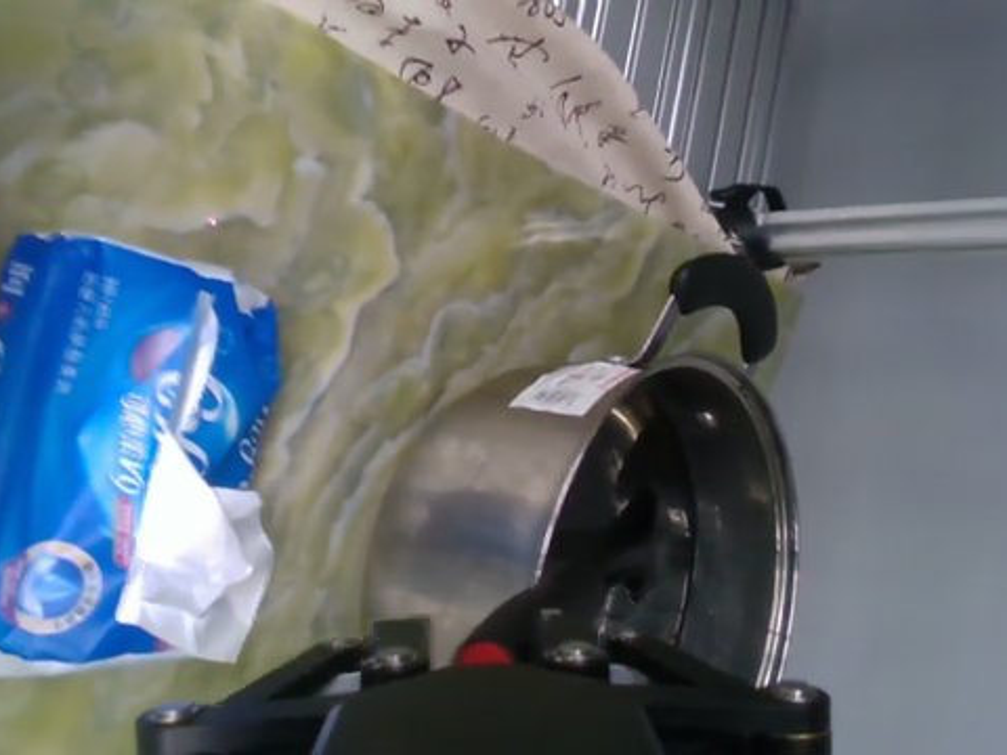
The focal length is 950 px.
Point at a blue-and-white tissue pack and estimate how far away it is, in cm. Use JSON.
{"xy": [103, 552], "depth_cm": 32.2}
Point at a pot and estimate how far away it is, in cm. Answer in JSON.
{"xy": [645, 502], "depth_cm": 52.5}
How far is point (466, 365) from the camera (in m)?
0.511
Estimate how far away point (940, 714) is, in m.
0.740
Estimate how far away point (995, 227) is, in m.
0.592
